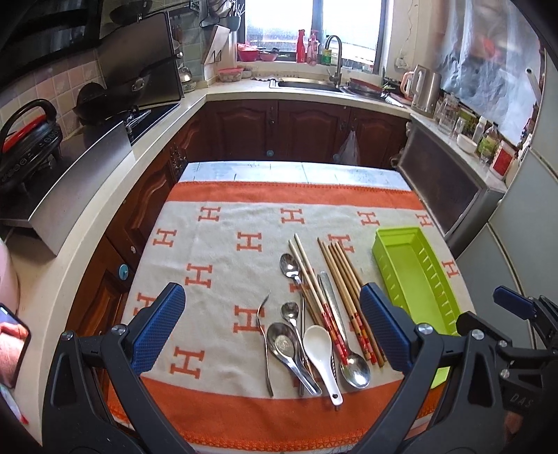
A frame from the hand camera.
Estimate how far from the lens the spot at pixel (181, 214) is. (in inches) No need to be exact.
Around 17in
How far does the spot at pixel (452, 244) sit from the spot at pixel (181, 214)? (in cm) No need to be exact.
Around 99cm
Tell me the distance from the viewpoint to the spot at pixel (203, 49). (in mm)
Around 797mm
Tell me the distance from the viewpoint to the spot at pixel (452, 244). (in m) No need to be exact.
Around 0.67m
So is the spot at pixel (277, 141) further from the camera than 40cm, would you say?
Yep
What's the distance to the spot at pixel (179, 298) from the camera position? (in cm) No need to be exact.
Around 10cm
